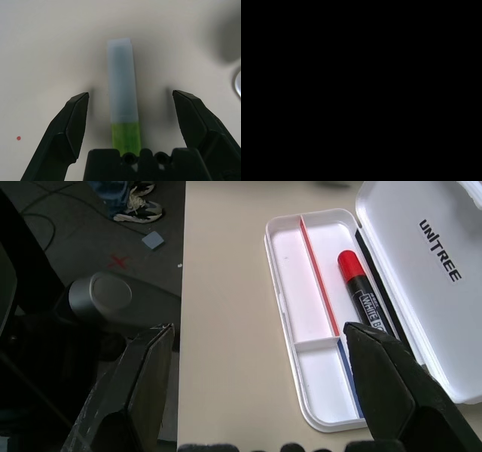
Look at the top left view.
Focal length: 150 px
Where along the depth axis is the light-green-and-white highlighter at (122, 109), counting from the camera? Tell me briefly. I'd say 13.5 cm.
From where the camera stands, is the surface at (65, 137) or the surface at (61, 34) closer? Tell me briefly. The closer one is the surface at (65, 137).
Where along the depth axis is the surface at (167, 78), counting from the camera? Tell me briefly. It's about 13.7 cm away.
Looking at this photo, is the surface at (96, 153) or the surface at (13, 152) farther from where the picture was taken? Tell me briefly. My answer is the surface at (13, 152).
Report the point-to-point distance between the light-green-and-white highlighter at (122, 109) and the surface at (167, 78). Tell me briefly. Best guess: 5.0 cm.
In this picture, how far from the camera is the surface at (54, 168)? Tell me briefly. Roughly 7.2 cm from the viewpoint.
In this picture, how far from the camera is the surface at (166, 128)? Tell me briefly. 13.5 cm from the camera.
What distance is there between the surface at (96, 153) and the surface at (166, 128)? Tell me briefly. 8.8 cm
